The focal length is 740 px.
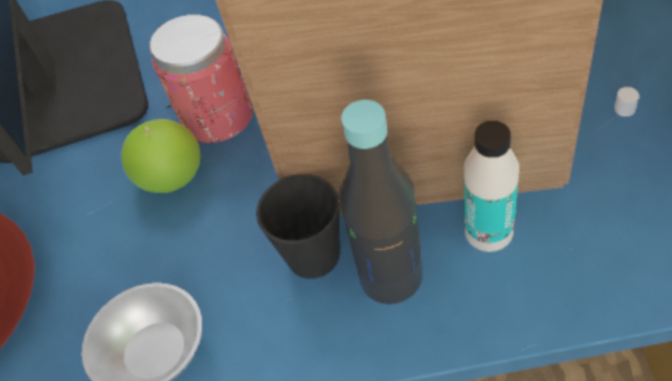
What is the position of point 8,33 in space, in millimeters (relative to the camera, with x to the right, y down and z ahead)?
(-301, -148, 730)

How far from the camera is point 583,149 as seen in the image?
74.7 centimetres

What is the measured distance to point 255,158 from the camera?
80.3 cm

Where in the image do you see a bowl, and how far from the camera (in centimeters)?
(141, 339), 69.7 centimeters

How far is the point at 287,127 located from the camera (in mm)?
635

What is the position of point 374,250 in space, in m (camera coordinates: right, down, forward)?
(0.032, 0.049, 0.604)

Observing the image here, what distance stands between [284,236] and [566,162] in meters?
0.279

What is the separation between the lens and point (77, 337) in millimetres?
713

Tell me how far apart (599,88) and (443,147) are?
24.4 centimetres

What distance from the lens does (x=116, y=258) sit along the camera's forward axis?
2.481 ft

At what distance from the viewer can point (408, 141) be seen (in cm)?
65.6

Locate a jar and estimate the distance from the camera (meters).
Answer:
(202, 77), 0.739 meters

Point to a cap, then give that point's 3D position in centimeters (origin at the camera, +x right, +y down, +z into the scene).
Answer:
(627, 102), at (30.9, -9.3, 74.6)

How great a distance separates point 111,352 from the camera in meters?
0.687

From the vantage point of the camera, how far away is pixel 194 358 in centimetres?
68.3
